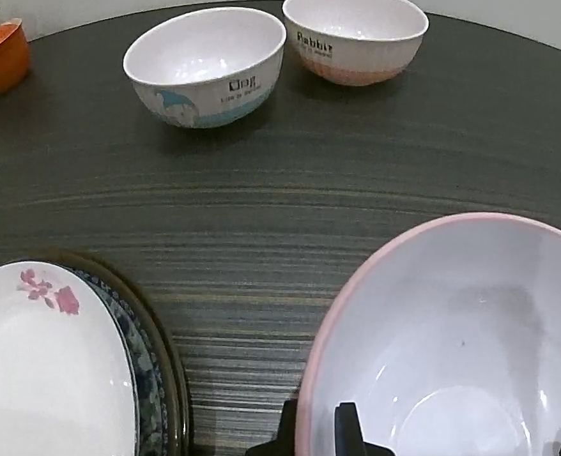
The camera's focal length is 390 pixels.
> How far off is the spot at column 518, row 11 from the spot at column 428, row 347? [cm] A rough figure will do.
Approximately 45 cm.
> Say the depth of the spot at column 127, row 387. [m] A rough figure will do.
Approximately 0.16 m.
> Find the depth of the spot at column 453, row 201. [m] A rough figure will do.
Approximately 0.24 m.
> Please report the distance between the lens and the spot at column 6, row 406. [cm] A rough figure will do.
Approximately 17 cm.
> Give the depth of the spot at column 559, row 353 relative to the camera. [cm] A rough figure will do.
Approximately 14 cm.
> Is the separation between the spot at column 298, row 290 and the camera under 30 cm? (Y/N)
Y.
